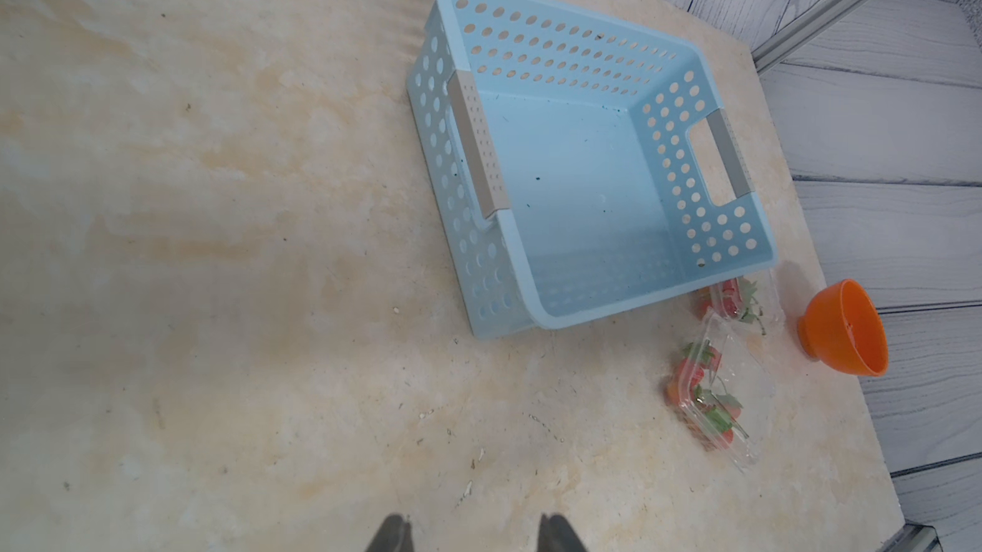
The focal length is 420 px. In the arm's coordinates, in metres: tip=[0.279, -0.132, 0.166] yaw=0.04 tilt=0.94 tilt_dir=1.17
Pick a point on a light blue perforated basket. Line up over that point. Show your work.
Light blue perforated basket: pixel (562, 52)
Spot straight below the gripper: (311, 480)
Gap right in the image ≈ 0.153 m
Gap up in the image ≈ 0.296 m
Image right, in the arm's axes = (cos(yaw), sin(yaw)) = (cos(0.04), sin(0.04)) = (0.999, 0.040)
Image up, in the arm's axes = (-sin(yaw), cos(yaw)) = (-0.040, 0.999)
Move = gap right × image right + gap up × image up = 0.153 × (0.999, 0.040) + 0.296 × (-0.040, 0.999) = (0.141, 0.302) m
Target = tip + move = (0.279, -0.132) + (0.141, 0.302) = (0.420, 0.170) m
Distance to move = √(0.141² + 0.302²) = 0.333 m
Already lined up (within 0.02 m)? 0.333 ≥ 0.02, so no
